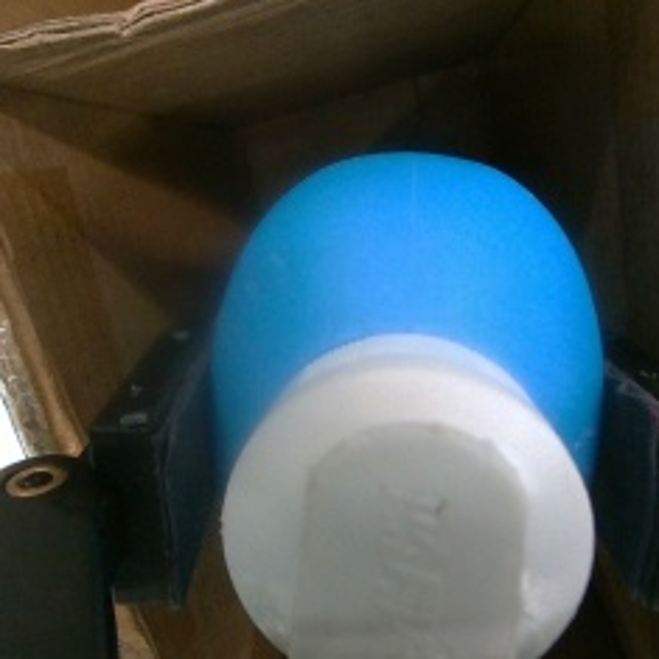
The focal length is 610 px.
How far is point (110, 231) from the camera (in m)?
0.121
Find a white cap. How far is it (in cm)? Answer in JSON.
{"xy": [408, 514], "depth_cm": 5.8}
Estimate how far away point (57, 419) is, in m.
0.094
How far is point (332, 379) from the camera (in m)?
0.062
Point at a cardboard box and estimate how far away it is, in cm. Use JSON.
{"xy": [133, 172], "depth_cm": 13.6}
